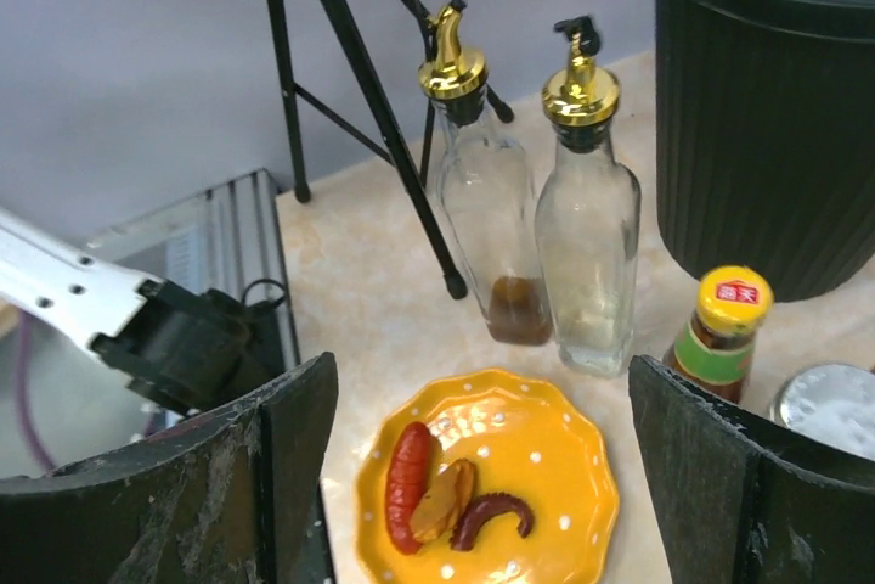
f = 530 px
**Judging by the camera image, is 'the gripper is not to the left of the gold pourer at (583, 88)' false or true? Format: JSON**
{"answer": "false"}

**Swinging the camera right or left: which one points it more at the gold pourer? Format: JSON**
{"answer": "right"}

